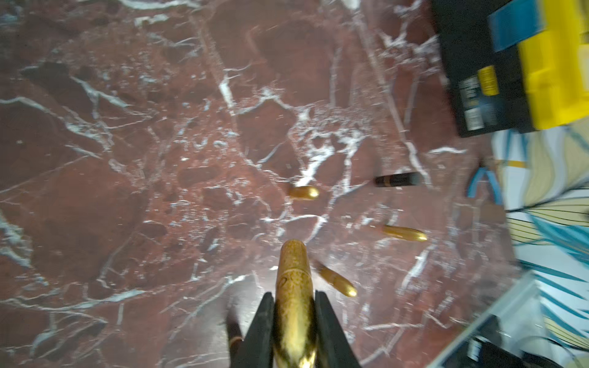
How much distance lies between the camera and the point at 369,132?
38.7 centimetres

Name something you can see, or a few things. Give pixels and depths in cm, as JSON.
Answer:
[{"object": "gold lipstick", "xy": [293, 279], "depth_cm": 9.8}]

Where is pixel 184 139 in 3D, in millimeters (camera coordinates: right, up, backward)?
(-143, 54, -269)

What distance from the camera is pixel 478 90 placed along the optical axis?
0.428 m

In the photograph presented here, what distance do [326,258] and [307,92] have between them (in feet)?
0.852

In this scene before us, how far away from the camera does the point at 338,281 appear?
287mm

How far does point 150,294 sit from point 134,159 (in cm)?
15.2

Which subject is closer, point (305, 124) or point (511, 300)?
point (305, 124)

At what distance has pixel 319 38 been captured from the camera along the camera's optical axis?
0.356 meters

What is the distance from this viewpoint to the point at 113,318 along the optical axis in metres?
0.232

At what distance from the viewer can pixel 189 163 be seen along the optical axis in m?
0.270

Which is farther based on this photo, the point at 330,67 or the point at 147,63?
the point at 330,67

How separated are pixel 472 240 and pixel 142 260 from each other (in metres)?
0.653

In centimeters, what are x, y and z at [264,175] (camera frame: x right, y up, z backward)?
(-4.4, 1.0, -30.6)

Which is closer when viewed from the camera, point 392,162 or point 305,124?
point 305,124

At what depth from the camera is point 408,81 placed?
433 millimetres

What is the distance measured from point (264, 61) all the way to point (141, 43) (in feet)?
0.516

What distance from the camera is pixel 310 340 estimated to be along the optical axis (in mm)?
76
